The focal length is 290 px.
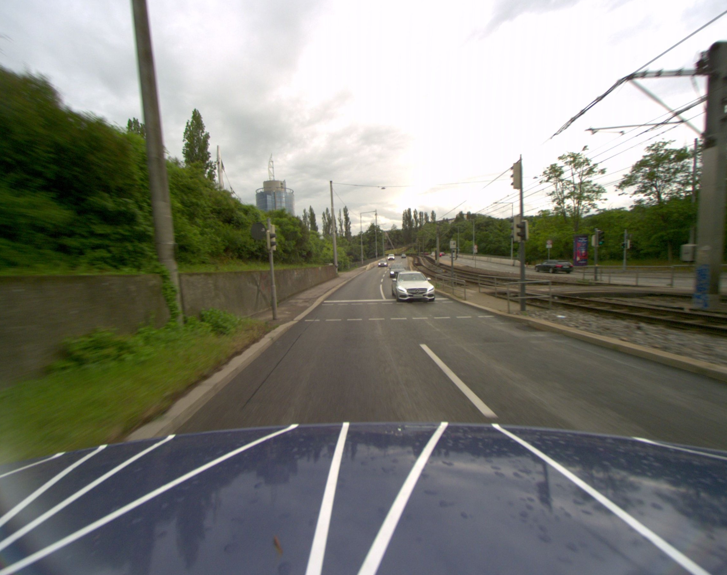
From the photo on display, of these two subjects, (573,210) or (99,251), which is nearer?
(99,251)

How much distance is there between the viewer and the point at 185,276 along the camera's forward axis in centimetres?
734

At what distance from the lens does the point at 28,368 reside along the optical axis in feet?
10.6

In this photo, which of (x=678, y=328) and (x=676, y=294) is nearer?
(x=678, y=328)

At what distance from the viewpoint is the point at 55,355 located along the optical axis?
139 inches

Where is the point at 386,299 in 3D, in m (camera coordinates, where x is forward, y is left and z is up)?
(16.76, -1.25, -0.67)

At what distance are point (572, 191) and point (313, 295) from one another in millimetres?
43875

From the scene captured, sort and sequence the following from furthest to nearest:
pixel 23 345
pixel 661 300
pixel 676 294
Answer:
pixel 676 294 → pixel 661 300 → pixel 23 345

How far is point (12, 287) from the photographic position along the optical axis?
3.64 metres

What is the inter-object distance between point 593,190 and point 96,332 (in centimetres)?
5064

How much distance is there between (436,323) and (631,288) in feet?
40.5

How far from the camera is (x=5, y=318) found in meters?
3.05

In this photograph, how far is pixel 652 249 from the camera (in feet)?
117

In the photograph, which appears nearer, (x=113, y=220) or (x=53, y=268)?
(x=53, y=268)

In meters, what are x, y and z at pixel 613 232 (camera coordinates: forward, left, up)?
(42.39, -34.48, 7.78)

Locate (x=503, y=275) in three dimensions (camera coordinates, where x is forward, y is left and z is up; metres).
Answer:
(30.11, -13.91, 1.27)

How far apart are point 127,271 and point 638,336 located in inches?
449

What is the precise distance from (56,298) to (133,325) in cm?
145

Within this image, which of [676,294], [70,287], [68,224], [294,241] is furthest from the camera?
[294,241]

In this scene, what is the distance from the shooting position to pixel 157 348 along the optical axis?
4984 mm

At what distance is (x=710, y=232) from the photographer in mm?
8540

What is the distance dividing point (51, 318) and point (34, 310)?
228 mm

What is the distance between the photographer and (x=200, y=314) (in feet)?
23.2
